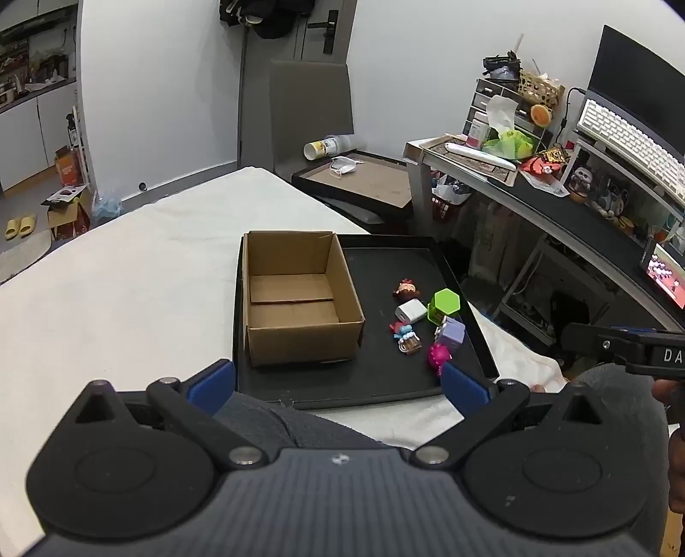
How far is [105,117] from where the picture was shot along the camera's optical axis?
1081mm

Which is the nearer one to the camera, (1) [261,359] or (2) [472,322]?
(1) [261,359]

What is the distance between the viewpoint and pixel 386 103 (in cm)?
106.0

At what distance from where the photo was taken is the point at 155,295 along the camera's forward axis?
513 mm

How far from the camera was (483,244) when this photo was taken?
0.879 m

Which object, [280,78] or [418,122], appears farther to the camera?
[418,122]

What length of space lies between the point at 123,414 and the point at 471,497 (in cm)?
8.1

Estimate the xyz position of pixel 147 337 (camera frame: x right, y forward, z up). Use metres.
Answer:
(-0.311, 0.447, -0.082)

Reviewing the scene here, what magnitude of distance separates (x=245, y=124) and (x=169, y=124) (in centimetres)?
45.9

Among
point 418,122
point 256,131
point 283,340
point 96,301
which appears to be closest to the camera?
point 283,340

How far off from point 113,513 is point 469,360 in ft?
1.823

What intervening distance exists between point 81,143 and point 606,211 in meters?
2.213

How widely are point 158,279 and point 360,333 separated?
1.305 feet

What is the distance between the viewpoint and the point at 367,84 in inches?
42.02

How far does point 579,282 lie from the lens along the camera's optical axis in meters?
0.841

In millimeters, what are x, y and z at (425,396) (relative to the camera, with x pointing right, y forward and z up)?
(130, 446, -163)

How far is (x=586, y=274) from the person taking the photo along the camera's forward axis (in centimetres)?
67.5

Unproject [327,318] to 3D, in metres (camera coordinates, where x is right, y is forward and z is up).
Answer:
(-0.019, 0.525, -0.051)

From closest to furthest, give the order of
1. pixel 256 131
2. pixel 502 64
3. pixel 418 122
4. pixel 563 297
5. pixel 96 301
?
1. pixel 96 301
2. pixel 502 64
3. pixel 563 297
4. pixel 418 122
5. pixel 256 131

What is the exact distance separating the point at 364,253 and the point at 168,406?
0.609 m

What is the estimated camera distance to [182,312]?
19.58 inches

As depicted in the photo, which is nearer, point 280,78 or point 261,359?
point 261,359

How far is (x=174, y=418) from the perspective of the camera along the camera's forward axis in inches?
2.71
